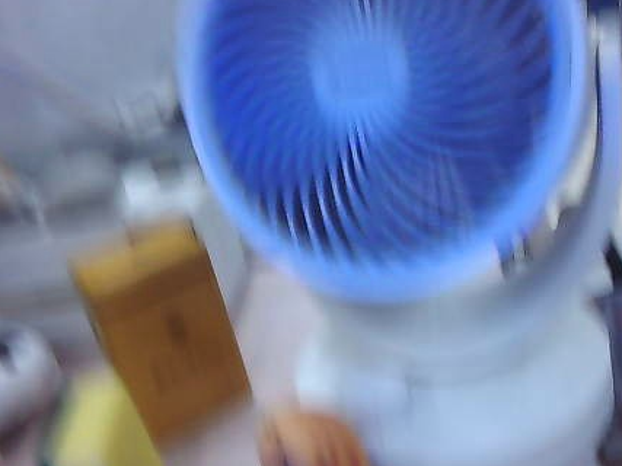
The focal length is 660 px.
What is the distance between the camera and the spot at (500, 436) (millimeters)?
approx. 351 millimeters
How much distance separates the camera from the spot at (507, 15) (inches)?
approx. 11.0 inches
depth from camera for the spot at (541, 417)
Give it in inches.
approx. 14.1 inches
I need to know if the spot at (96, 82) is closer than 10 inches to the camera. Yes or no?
no
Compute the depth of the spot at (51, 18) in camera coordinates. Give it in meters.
approx. 0.798 meters
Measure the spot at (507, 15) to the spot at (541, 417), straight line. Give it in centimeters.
approx. 21.5 centimeters
